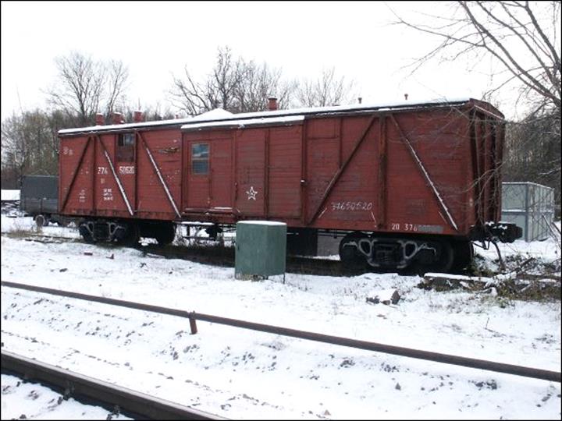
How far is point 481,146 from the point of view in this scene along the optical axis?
34.2ft

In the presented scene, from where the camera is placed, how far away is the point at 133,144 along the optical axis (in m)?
15.9

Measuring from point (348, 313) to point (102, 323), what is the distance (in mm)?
3349

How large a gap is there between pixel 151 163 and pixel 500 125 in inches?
393

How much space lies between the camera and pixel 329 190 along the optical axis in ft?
38.8

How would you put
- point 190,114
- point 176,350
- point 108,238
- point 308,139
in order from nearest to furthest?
point 176,350 < point 308,139 < point 108,238 < point 190,114

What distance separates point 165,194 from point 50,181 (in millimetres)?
10377

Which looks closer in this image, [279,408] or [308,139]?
[279,408]

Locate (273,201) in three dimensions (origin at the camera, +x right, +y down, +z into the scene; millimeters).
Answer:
(-178, -215, 12766)

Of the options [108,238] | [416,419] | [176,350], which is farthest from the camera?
[108,238]

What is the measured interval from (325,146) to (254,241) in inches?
114

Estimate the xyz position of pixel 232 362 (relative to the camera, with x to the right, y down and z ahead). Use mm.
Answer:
(-525, 1670, 5828)

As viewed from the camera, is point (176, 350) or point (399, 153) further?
point (399, 153)

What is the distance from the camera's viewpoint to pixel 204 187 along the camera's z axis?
46.3ft

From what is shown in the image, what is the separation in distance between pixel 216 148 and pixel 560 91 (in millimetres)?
8804

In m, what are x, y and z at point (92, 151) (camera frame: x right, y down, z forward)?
(-6.11, -1.91, 17.25)

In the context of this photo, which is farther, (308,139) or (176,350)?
(308,139)

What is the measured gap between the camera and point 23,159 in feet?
31.8

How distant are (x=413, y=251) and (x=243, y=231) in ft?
11.5

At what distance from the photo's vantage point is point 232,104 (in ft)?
126

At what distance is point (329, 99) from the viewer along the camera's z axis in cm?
3662

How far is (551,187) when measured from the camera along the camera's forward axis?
759cm

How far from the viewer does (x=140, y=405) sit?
440 centimetres
